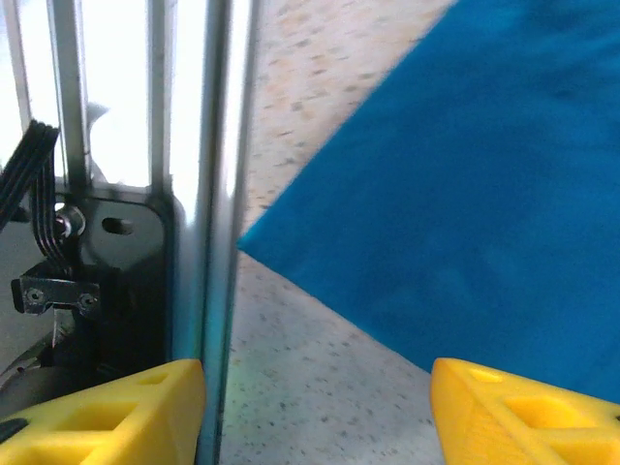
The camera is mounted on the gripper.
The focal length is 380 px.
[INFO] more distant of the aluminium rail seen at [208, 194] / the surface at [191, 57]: the aluminium rail seen at [208, 194]
